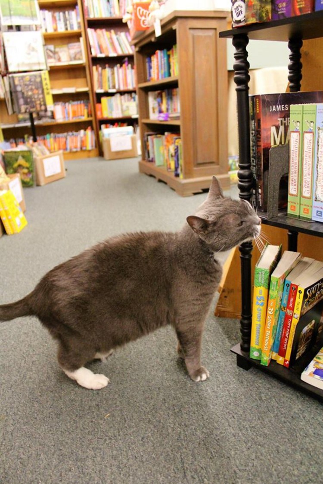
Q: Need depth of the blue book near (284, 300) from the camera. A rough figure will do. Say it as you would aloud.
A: nine hundred fifty millimetres
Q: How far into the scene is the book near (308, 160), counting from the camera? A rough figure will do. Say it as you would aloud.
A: eight hundred sixty-five millimetres
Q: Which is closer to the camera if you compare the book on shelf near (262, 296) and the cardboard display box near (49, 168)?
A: the book on shelf
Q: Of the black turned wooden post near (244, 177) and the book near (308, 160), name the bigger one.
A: the black turned wooden post
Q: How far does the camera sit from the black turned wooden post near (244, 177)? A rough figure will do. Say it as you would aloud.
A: nine hundred twenty-three millimetres
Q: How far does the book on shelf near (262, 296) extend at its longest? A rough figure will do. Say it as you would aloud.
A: two hundred twelve millimetres
